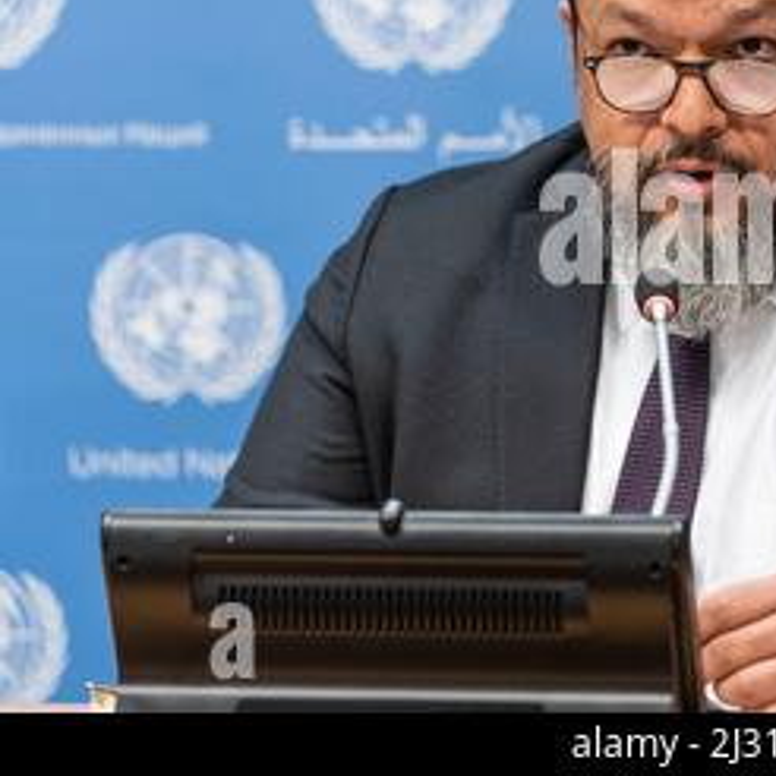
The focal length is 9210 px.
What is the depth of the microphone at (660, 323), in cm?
467.4
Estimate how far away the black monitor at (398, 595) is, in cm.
440.7
